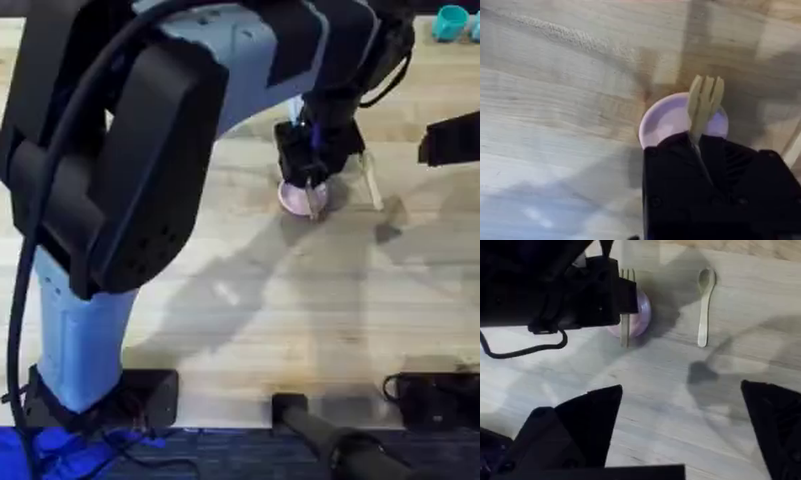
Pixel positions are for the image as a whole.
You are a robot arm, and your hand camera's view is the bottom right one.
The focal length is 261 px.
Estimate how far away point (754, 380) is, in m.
0.363
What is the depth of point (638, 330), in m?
0.387
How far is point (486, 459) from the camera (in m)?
0.498
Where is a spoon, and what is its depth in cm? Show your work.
Pixel: (706, 303)
Opposite edges: (706, 346), (707, 268)
Size in pixels = √((707 - 706)² + (346 - 268)²) = 78 px
Real size ≈ 10.9 cm
Distance from the camera = focal length · real size / size in pixels = 261 · 10.9 / 78 = 36.5 cm
